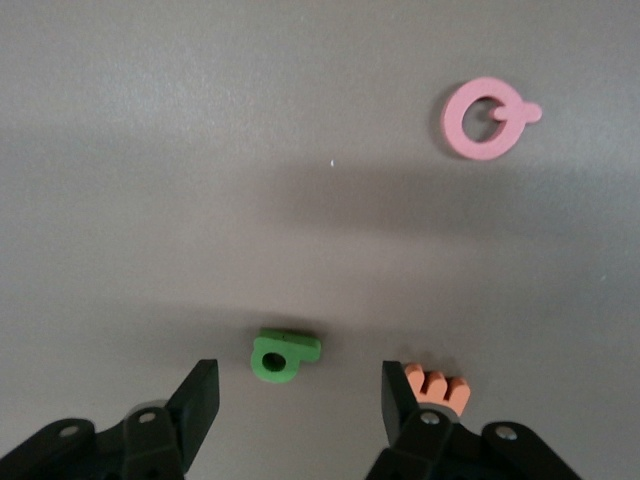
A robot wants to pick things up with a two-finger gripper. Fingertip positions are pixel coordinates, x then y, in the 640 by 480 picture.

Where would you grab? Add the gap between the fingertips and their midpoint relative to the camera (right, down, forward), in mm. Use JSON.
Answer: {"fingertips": [[280, 394], [293, 314]], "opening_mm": 46, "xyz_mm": [-18, 56, 195]}

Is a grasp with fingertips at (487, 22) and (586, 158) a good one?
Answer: No

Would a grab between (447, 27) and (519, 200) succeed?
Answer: Yes

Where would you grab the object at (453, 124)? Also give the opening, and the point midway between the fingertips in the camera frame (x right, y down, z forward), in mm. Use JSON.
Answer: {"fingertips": [[471, 53], [488, 182]], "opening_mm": 54, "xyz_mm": [67, -53, 165]}

